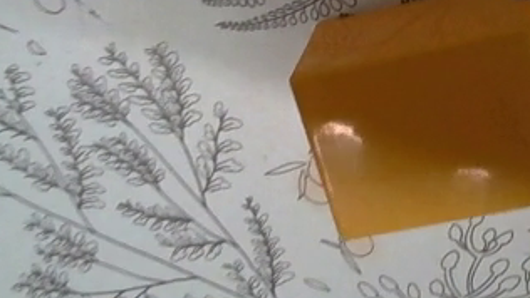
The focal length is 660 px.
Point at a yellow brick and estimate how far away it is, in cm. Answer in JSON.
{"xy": [435, 123], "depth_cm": 10.2}
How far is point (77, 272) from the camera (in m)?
0.163
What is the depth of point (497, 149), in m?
0.103
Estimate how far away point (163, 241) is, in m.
0.157
